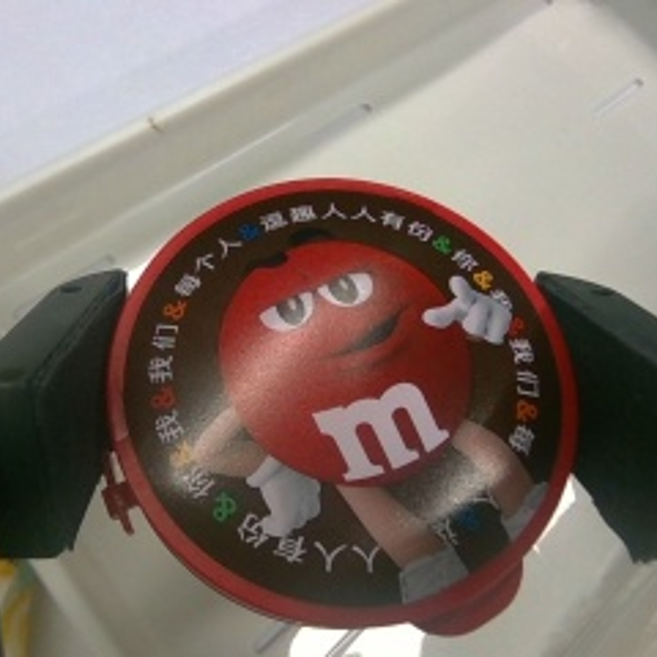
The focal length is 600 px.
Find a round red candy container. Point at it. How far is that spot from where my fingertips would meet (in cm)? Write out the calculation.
Where the fingertips would meet: pixel (340, 339), depth ~ 11.2 cm
Round red candy container: pixel (338, 398), depth ~ 8.1 cm
Forward = object depth - fingertip depth = 8.1 - 11.2 = -3.1 cm
Right of the fingertips ~ -0.3 cm
Down from the fingertips ~ 0.7 cm
Total distance = sqrt(forward**2 + right**2 + down**2) = sqrt((-3.1)**2 + (-0.3)**2 + 0.7**2) = 3.2 cm
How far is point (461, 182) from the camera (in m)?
0.232
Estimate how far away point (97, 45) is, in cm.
22.9
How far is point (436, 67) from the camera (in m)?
0.249
